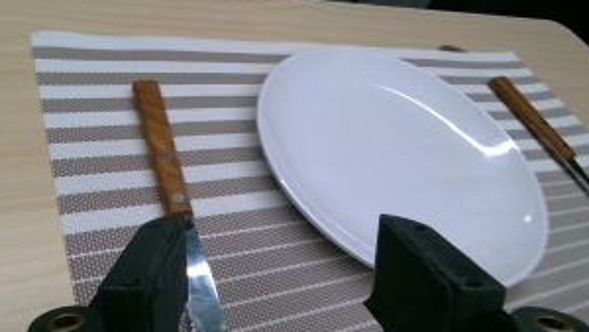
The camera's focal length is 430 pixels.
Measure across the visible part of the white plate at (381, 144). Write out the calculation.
Real size ≈ 19.5 cm
Opposite edges: (267, 81), (537, 261)
Apparent size = √((537 − 267)² + (261 − 81)²) = 324 px
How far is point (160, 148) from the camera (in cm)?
22.9
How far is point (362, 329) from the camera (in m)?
0.211
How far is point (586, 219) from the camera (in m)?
0.314
